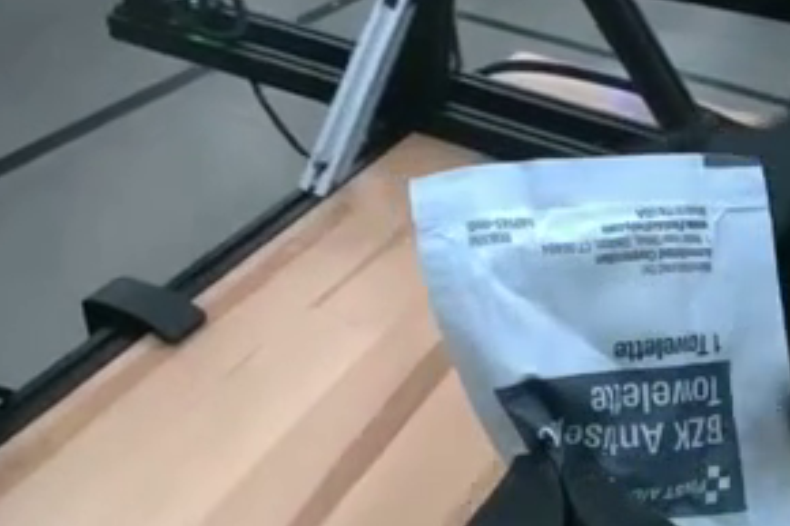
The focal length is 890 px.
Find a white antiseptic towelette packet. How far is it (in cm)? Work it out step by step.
Pixel: (600, 273)
Edges: (472, 401), (787, 352)
Size in the image = sqrt((787 - 472)^2 + (401 - 352)^2) = 319 px
Real size: about 4.3 cm
Depth = focal length * real size / size in the image = 890 * 4.3 / 319 = 12.0 cm
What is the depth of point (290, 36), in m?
0.681
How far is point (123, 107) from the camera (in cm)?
219.3
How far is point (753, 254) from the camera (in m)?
0.120
